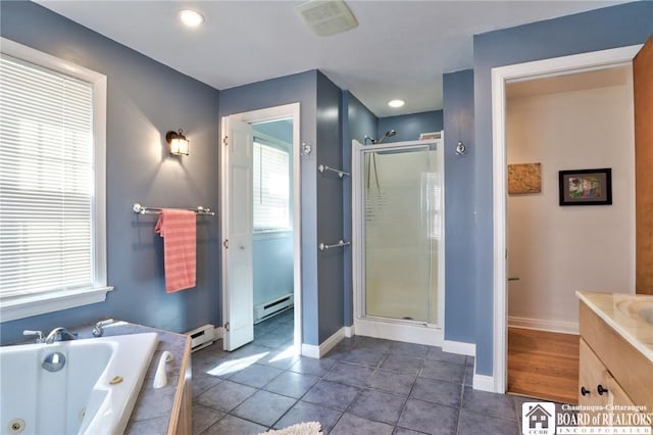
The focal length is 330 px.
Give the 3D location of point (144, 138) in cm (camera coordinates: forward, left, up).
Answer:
(246, 137, 60)

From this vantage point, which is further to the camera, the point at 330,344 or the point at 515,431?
the point at 330,344

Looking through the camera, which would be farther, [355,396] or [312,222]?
[312,222]

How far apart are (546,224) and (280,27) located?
125 inches

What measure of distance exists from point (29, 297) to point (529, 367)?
11.2ft

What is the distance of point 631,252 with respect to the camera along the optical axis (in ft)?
10.1

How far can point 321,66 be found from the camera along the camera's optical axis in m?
2.75

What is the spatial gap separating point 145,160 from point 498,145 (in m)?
2.53

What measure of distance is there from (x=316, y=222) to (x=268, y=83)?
53.4 inches

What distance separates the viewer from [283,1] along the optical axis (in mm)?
1886

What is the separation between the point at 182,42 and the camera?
2309mm

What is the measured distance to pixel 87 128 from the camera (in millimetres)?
2111

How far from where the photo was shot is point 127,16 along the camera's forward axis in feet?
6.57

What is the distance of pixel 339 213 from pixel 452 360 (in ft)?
5.38

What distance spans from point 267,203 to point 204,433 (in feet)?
8.80

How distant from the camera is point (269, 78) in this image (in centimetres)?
295

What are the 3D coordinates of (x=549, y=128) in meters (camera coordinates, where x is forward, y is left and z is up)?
(3.38, -2.31, 0.93)

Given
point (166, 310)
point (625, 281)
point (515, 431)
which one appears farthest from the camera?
point (625, 281)

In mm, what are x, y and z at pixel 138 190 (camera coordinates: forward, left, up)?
(2404, 1389, 200)

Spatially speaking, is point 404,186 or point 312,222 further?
point 404,186

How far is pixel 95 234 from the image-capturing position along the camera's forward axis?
213 cm

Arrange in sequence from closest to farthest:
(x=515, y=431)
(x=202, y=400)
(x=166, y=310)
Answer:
1. (x=515, y=431)
2. (x=202, y=400)
3. (x=166, y=310)

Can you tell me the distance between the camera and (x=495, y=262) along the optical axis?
219 centimetres
